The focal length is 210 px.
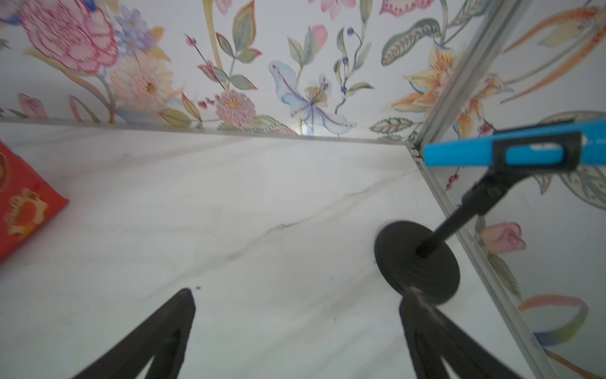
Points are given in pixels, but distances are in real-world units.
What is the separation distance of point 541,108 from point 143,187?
63.7cm

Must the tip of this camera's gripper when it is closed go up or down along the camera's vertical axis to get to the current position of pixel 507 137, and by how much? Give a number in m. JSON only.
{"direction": "up", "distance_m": 0.082}

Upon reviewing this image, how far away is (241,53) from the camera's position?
0.422 m

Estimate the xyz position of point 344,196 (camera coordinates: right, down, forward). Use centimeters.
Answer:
(8.9, 2.8, 38.5)

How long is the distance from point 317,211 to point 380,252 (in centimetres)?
11.1

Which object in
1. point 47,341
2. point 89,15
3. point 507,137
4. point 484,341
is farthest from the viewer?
point 89,15

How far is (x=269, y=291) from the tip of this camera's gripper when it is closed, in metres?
0.199

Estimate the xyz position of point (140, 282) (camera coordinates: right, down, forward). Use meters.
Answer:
(-0.195, 0.122, 0.267)

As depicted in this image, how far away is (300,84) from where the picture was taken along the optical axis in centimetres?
46.4

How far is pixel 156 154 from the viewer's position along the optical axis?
0.420m

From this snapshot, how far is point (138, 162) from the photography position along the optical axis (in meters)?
0.401

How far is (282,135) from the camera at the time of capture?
52.0 centimetres

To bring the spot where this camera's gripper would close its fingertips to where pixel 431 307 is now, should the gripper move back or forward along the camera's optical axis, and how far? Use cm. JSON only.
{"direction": "back", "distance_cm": 1.7}

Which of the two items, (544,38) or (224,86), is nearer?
(544,38)

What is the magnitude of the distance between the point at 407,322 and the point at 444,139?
516 millimetres

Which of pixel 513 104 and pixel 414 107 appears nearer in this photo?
pixel 513 104

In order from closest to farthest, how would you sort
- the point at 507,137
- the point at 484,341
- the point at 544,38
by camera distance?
the point at 507,137, the point at 484,341, the point at 544,38

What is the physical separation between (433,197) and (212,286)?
402 millimetres

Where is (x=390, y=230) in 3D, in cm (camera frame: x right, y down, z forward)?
(15.0, 7.4, 33.0)

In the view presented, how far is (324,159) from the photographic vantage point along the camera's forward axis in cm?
44.9

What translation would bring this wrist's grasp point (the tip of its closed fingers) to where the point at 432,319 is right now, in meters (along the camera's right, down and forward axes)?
(0.049, -0.005, -0.021)

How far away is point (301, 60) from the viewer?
432 millimetres

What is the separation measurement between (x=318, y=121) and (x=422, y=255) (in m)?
0.345

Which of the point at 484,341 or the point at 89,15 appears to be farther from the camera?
the point at 89,15

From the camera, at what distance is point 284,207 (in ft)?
1.179

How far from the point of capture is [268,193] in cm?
37.6

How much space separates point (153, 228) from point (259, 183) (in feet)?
0.572
